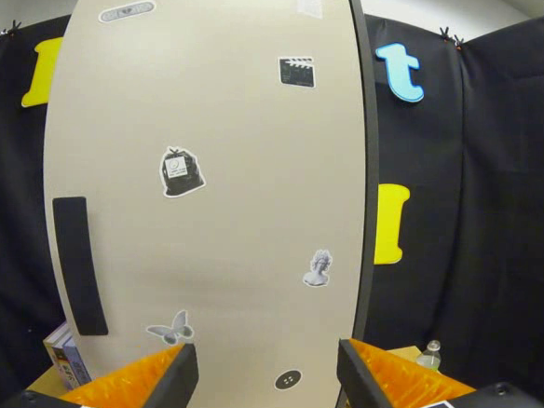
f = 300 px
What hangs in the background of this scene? Black fabric hangs in the background.
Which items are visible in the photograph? A pale door with several stickers, yellow and blue letter shapes, black curtains, a small clear bottle, box-like or book-like items and a gripper with orange parts are visible.
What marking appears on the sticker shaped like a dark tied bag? The bag bears a white, roughly square label.
How big is the depth gap between point 414,307 and the dark vertical handle strip at pixel 79,265 in cm? Roughly 76.9 centimeters.
